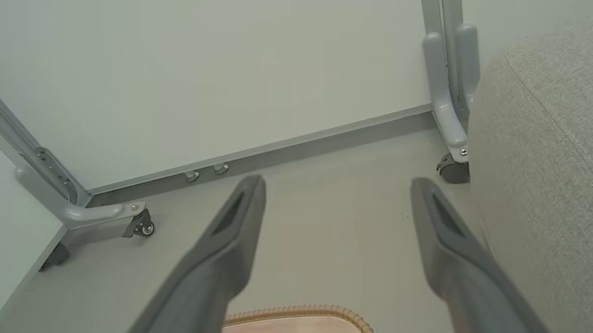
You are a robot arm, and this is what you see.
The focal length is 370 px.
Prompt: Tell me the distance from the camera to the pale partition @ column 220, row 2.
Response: Approximately 0.707 m

